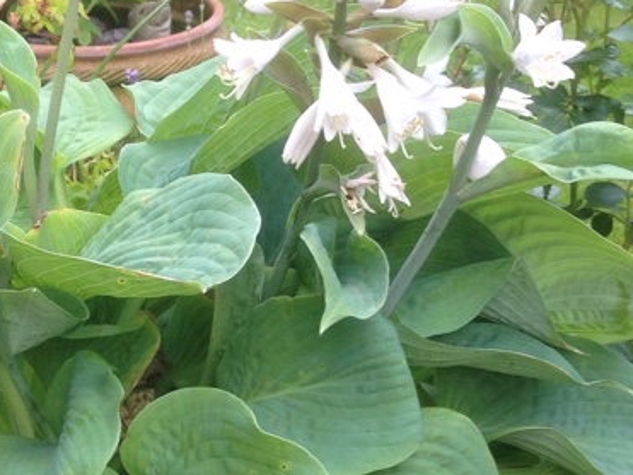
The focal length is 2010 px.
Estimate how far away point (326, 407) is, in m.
1.756
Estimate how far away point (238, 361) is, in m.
1.810
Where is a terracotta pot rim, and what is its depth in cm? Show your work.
Position in the image: (150, 41)
Edge pixels: (38, 58), (222, 4)
Apparent size = √((222 - 38)² + (58 - 4)²) = 192 px
Real size ≈ 29.9 cm
Distance from the camera = focal length × real size / apparent size = 2010 × 29.9 / 192 = 313.0 cm
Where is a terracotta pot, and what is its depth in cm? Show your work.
Position in the image: (150, 50)
Edge pixels: (43, 76), (224, 11)
Apparent size = √((224 - 43)² + (76 - 11)²) = 192 px
Real size ≈ 30.0 cm
Distance from the camera = focal length × real size / apparent size = 2010 × 30.0 / 192 = 314.1 cm
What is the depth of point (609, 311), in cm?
186.9
